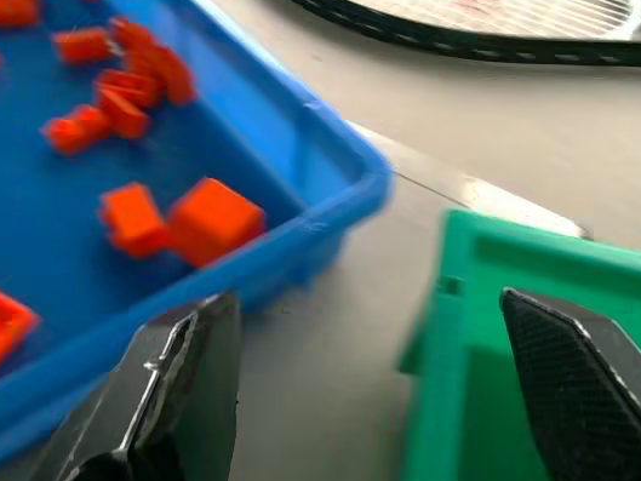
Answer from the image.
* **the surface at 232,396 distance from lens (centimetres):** 8.4
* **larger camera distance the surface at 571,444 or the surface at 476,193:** surface at 476,193
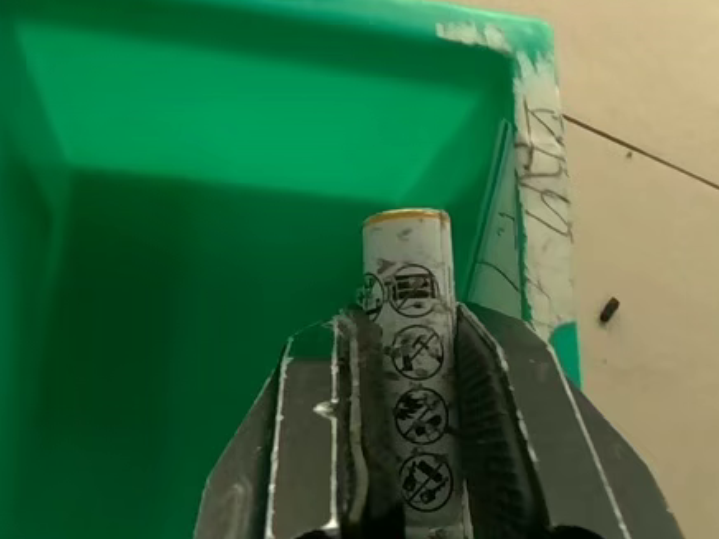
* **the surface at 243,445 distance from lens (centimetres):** 6.6
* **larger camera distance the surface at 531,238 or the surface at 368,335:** surface at 531,238
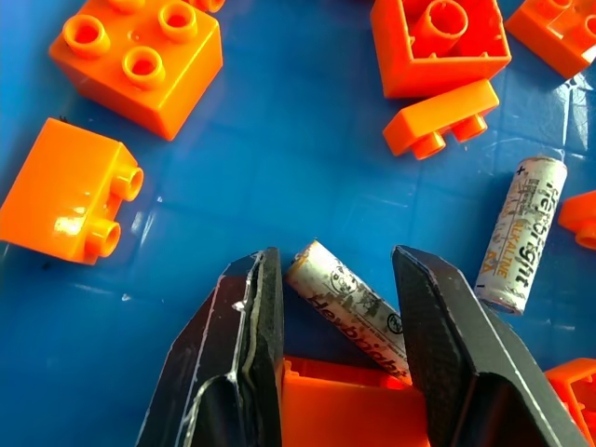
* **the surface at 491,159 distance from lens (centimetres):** 12.0
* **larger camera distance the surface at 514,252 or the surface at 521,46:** surface at 521,46
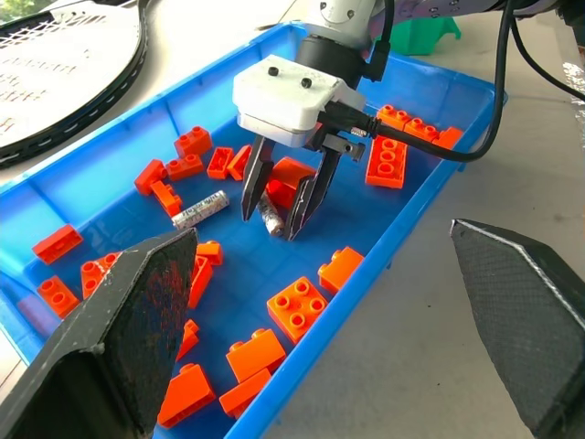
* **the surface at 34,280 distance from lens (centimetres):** 25.5
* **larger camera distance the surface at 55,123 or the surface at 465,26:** surface at 465,26
